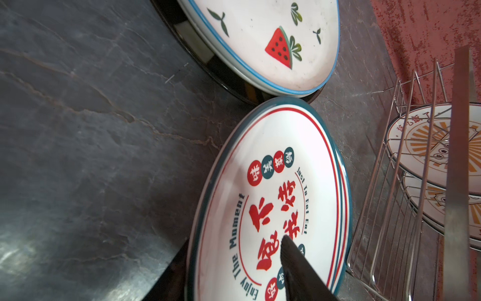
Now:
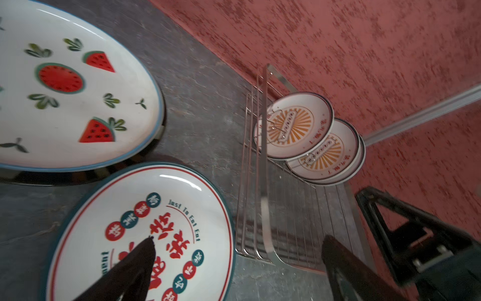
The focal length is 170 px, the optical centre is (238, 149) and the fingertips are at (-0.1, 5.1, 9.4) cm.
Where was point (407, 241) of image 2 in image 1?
out of view
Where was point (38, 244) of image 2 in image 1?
[193, 154]
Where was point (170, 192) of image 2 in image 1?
[302, 158]
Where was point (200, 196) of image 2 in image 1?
[320, 180]
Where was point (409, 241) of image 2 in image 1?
out of view
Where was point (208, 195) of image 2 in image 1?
[328, 183]
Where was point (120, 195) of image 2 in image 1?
[271, 131]
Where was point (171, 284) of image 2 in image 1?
[276, 274]
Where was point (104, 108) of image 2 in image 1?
[289, 20]
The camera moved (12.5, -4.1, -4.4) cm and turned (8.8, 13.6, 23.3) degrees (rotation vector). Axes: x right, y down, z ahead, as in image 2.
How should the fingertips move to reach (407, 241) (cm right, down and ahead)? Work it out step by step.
In image 1: out of view, so can't triangulate
Depth ~ 16.3 cm
Right of the camera ~ 16.4 cm
Down from the camera ~ 8.3 cm
Offset = (right, down, depth) - fingertips = (16.4, 8.3, 16.3) - (-0.1, 5.1, 9.4) = (16.5, 3.2, 6.9) cm
If I closed now, would that point be between the fingertips? no
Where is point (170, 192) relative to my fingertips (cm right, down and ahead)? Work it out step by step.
In image 1: (302, 158)
Lens distortion: small
Corrected for the turn = (302, 158) rotated by (-8.8, -13.6, -23.3) degrees = (264, 166)
Parallax in x = 264 - 170 = 94 px
Pixels from centre = 264 - 238 = 26 px
Depth = (focal length * move right - pixels from centre * move ahead) / parallax = (170 * 12.5 - 26 * (-4.4)) / 94 = (2125 - (-114.4)) / 94 = 2239.4 / 94 = 23.8 cm
Right of the camera ~ -9.5 cm
Down from the camera ~ 5.7 cm
Offset = (right, down, depth) - fingertips = (-9.5, 5.7, 23.8) - (-0.1, 5.1, 9.4) = (-9.4, 0.6, 14.4) cm
If I closed now, would that point be between the fingertips? no
